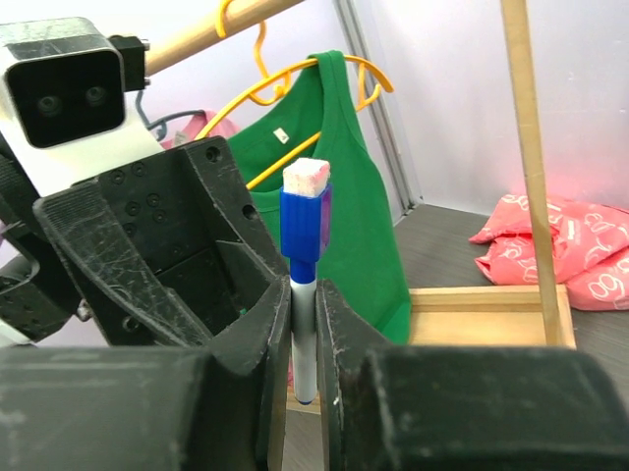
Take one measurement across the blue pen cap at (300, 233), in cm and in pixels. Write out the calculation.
Actual span: about 1.5 cm
Edge pixels: (280, 233), (329, 233)
Span in pixels = 329 - 280 = 49 px
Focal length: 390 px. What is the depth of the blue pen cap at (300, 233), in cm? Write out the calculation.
Depth = focal length * actual span / span in pixels = 390 * 1.5 / 49 = 11.9 cm
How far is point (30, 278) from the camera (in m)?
0.24
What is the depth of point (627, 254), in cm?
57.1
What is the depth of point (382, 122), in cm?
94.4
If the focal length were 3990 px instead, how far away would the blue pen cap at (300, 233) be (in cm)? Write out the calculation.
Depth = focal length * actual span / span in pixels = 3990 * 1.5 / 49 = 122.1 cm
